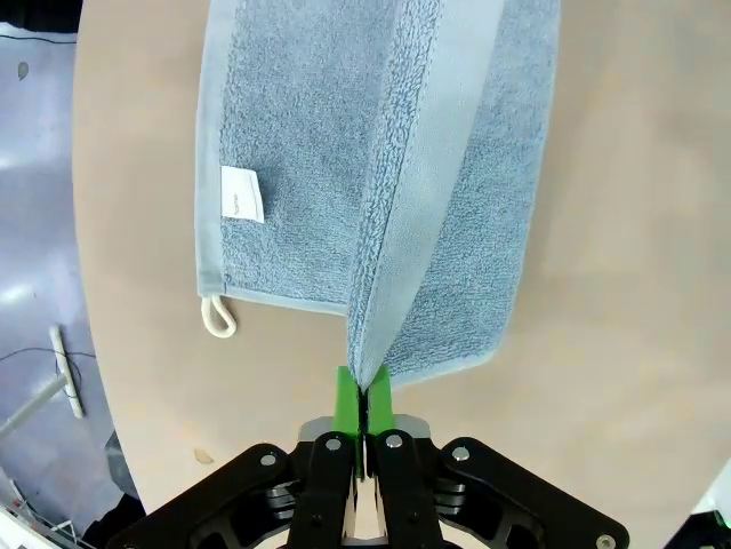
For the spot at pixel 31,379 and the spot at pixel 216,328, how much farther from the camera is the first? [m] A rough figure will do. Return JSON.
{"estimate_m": 1.40}
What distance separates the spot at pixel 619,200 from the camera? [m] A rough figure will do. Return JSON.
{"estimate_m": 0.21}
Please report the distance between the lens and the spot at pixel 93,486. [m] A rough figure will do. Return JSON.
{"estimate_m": 1.94}
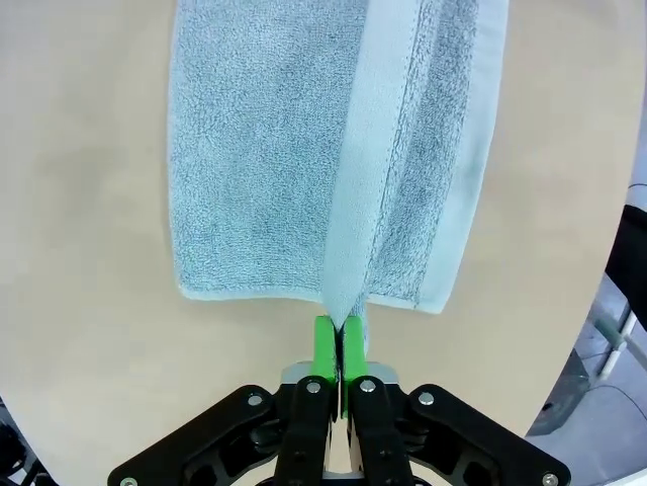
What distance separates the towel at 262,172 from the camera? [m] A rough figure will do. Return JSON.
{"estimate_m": 0.20}
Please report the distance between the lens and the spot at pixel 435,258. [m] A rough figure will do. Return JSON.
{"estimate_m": 0.21}
